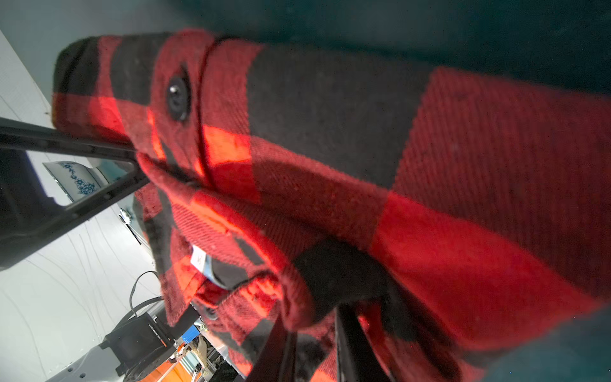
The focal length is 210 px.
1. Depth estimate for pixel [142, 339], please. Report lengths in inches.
roughly 14.0 inches
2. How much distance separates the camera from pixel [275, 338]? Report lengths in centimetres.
roughly 6.6 centimetres
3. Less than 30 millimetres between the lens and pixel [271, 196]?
no
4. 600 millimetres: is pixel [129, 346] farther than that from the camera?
no
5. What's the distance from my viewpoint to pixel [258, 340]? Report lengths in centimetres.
roughly 11.7 centimetres
